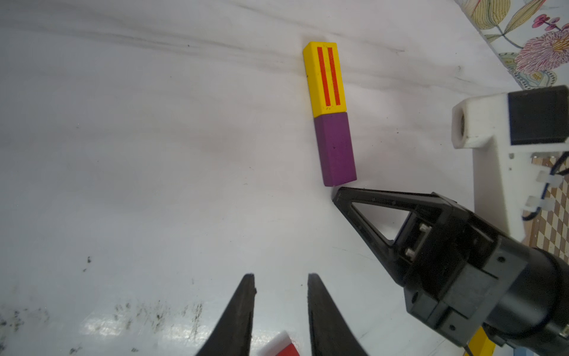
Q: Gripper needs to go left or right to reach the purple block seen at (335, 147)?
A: Right
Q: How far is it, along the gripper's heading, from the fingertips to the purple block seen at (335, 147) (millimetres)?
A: ~104 mm
